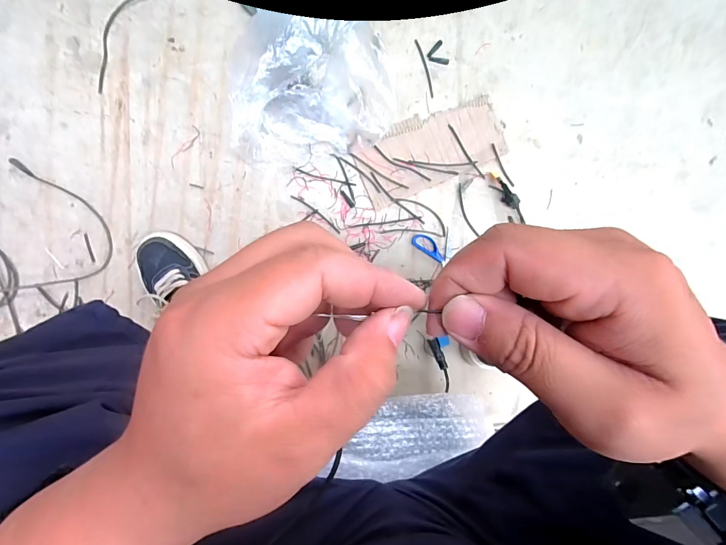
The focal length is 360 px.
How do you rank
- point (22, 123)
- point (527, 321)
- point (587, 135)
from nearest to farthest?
1. point (527, 321)
2. point (22, 123)
3. point (587, 135)

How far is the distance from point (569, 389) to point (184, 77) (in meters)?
0.76

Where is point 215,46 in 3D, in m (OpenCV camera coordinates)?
(-0.269, -0.412, 0.650)

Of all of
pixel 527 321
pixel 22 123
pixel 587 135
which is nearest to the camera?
pixel 527 321

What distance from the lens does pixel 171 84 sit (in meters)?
0.64

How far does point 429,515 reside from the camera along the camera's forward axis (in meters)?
0.35

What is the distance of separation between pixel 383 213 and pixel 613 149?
511mm

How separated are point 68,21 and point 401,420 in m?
0.87

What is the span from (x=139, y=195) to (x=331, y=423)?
69.0cm

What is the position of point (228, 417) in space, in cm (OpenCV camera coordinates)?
(-3.8, 4.1, 10.2)

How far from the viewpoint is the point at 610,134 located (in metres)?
0.75

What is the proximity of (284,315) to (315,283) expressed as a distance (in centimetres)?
1.4

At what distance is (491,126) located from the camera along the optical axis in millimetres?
713

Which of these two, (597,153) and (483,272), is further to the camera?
(597,153)

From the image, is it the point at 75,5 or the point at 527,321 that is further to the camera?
the point at 75,5

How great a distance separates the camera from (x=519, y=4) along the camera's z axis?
28.16 inches

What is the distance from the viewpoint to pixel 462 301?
12.6 cm

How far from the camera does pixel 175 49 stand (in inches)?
25.27

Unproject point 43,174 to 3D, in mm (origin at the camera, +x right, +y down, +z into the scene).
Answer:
(-559, -172, 623)

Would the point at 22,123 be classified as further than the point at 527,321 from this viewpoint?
Yes

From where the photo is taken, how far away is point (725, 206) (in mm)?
780

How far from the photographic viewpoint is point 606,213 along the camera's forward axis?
76.1 centimetres

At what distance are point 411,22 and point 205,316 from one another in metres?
0.79
